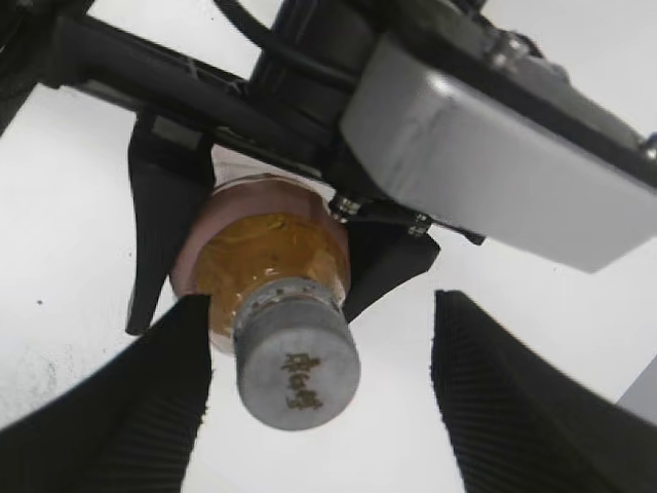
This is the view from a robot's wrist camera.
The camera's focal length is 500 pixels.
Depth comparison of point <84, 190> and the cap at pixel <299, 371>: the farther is point <84, 190>.
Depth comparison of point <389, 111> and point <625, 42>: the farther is point <625, 42>.
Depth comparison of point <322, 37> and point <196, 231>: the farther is point <196, 231>.
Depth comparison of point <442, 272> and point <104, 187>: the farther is point <442, 272>.
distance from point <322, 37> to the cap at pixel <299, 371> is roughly three inches
